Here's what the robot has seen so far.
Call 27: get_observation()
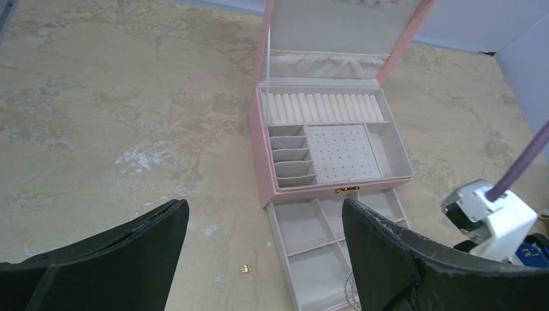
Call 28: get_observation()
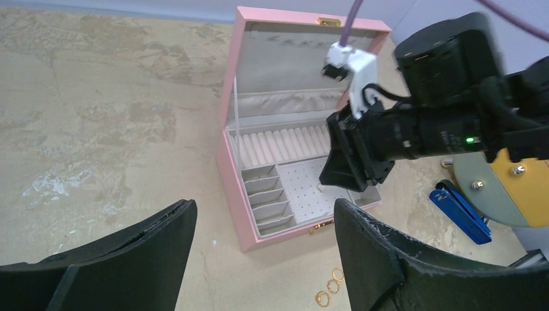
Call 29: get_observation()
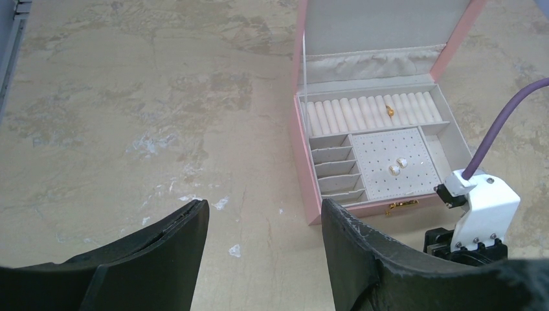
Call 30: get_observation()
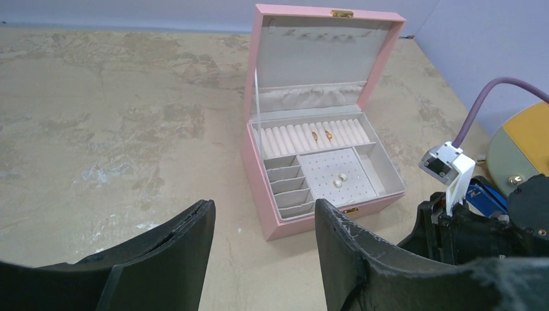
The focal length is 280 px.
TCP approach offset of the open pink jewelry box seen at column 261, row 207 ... 150 millimetres
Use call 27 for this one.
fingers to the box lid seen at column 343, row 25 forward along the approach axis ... 320 millimetres
